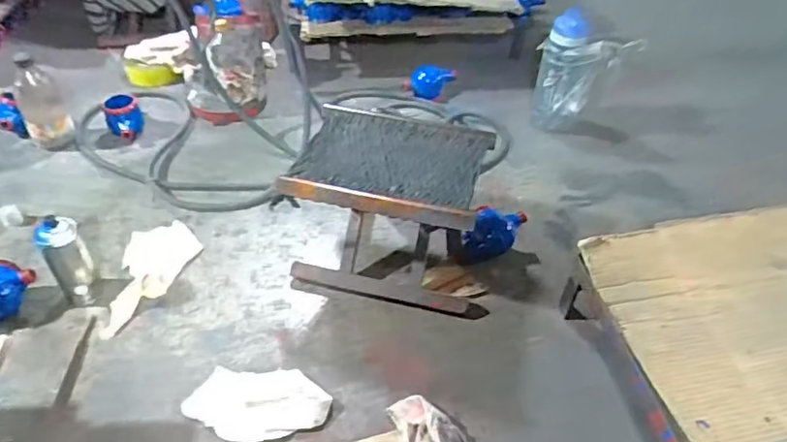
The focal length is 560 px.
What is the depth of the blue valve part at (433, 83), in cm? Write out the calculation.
Opposite edges: (406, 80), (454, 80)
Physical span ~ 13.1 cm
Span in pixels = 454 - 406 = 48 px
Distance = focal length * physical span / span in pixels = 560 * 13.1 / 48 = 152.8 cm
